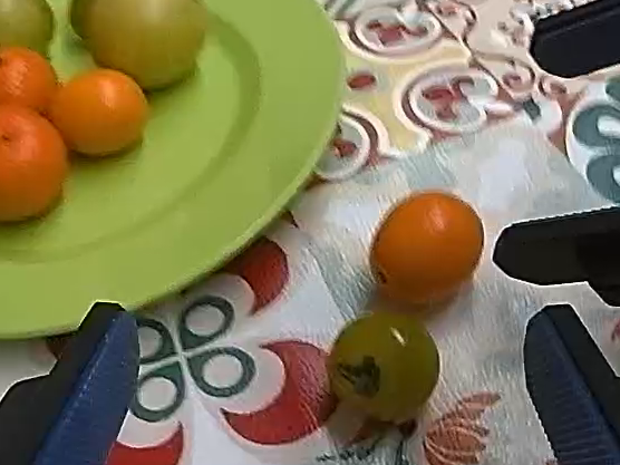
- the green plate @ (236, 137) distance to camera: 9.9 in
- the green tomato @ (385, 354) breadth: 1.1 in
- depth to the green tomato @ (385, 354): 6.6 in
